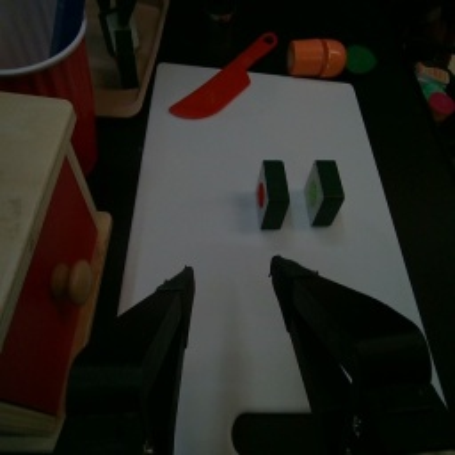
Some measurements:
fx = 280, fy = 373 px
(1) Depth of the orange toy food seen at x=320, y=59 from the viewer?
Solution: 34.7 cm
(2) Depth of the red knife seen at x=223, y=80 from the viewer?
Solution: 34.1 cm
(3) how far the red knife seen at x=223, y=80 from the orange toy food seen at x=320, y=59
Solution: 12.7 cm
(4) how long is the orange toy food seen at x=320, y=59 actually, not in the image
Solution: 7.4 cm
